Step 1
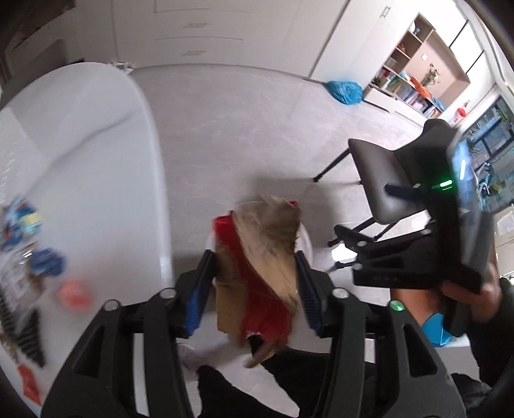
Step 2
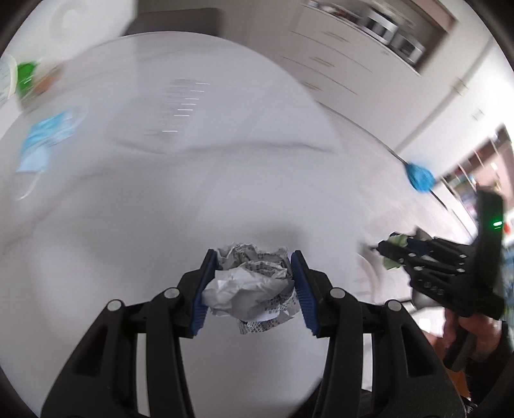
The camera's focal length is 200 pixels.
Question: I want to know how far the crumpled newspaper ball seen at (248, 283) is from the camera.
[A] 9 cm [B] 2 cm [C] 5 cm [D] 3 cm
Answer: A

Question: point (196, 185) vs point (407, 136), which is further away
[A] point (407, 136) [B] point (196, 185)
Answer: A

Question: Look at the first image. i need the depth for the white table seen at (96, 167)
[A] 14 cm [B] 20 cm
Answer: B

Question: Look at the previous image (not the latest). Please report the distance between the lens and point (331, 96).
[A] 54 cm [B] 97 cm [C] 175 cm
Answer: C

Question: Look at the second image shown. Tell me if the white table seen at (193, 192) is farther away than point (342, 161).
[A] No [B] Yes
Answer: A

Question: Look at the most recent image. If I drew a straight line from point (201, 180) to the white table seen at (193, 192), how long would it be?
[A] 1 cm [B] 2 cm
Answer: B

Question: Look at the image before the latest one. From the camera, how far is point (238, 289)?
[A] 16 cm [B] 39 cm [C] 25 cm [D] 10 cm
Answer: D

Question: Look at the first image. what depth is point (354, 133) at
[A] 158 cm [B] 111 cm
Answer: A

